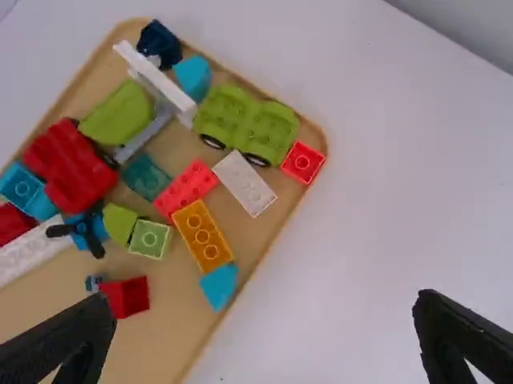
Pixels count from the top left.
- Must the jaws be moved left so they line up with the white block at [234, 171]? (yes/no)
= yes
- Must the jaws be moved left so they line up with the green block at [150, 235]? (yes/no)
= yes
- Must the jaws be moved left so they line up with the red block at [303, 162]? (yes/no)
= no
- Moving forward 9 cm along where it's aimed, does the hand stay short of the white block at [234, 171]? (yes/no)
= yes
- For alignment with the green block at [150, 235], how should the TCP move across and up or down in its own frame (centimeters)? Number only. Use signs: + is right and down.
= -10.6, 9.0
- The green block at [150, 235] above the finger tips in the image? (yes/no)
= yes
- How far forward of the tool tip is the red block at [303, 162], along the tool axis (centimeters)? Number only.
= 21.8
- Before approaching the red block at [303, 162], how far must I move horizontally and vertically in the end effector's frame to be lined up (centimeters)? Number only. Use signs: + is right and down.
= 3.8, 3.3
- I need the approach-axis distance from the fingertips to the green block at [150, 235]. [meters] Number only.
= 0.175
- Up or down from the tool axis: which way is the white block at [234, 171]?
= down
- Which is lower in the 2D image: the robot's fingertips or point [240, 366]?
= point [240, 366]
